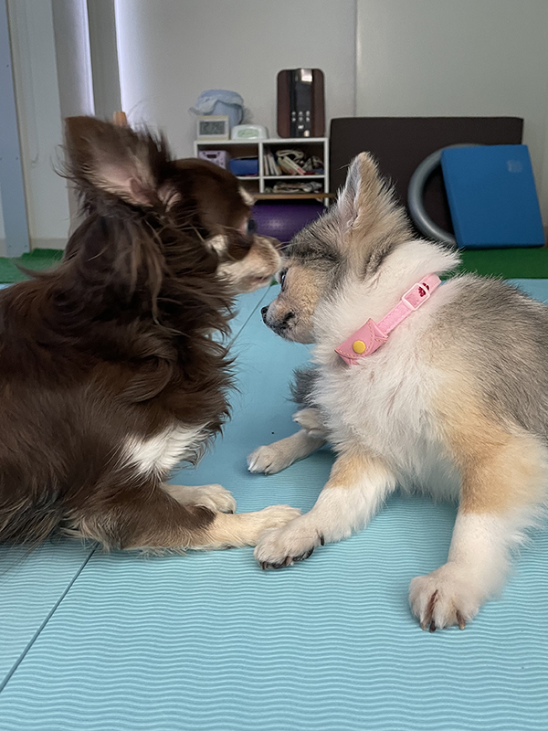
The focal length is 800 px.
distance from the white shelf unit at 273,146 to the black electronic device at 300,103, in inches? Approximately 8.9 in.
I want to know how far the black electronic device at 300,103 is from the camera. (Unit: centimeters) Its depth is about 342.8 cm.
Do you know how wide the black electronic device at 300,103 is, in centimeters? Maybe 19.6 cm.
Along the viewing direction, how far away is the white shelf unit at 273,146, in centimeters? About 355.0 cm from the camera.
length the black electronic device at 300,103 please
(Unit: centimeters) It's about 29.0 cm long.
